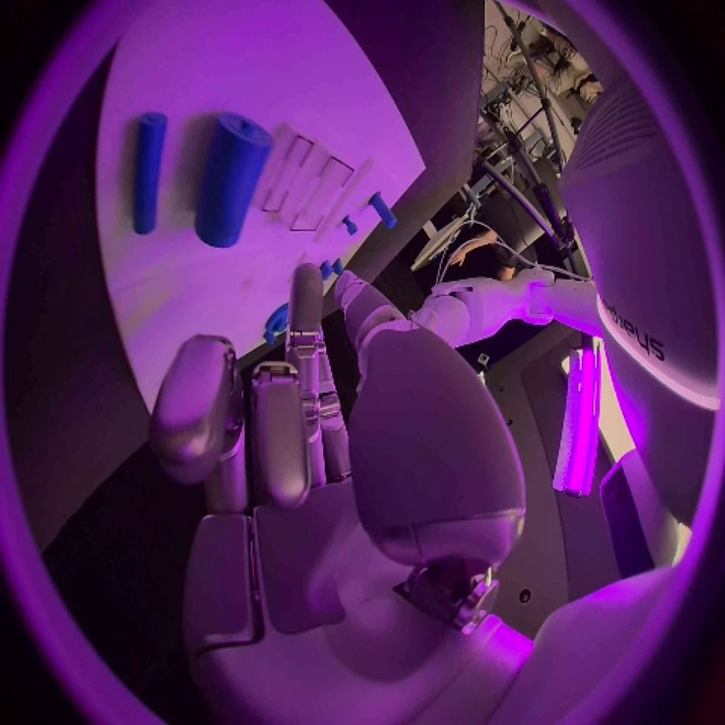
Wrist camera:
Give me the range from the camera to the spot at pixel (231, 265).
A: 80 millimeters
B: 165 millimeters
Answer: B
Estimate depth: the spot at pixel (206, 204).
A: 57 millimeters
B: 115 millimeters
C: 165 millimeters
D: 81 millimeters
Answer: D
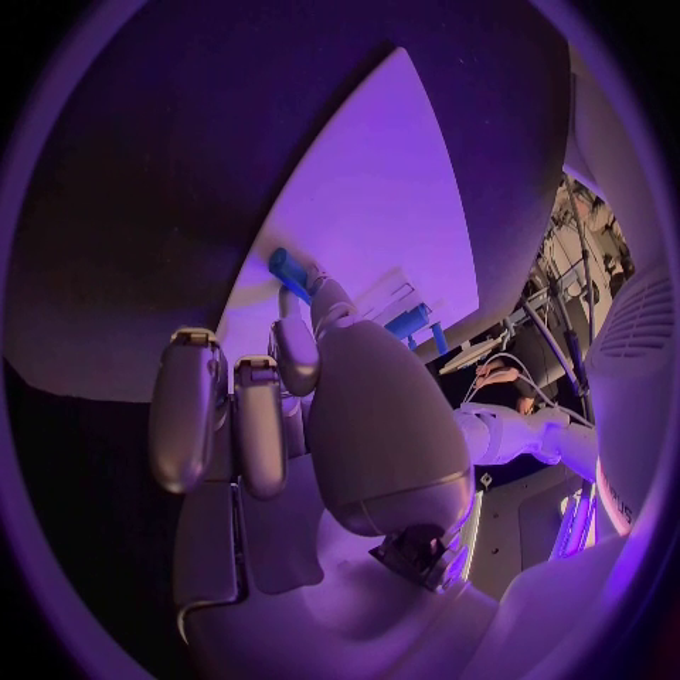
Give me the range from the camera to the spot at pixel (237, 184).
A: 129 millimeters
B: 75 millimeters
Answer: B
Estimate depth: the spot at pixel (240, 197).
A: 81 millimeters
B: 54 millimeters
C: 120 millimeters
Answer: A
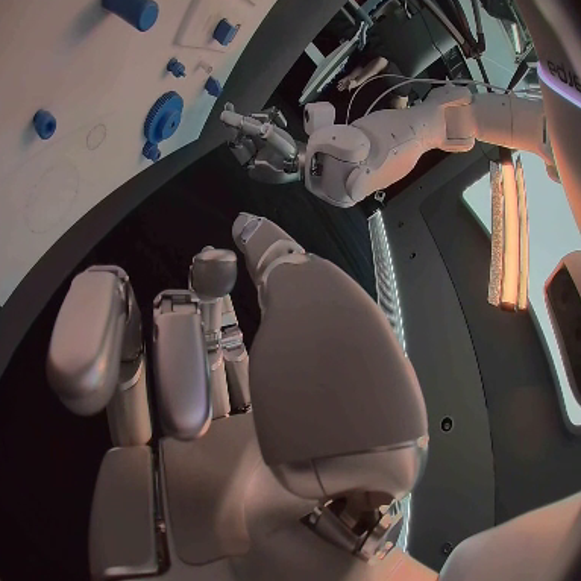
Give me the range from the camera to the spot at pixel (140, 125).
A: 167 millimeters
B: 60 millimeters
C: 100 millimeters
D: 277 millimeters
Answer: A
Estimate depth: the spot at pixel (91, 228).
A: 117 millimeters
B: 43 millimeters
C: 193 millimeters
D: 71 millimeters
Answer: C
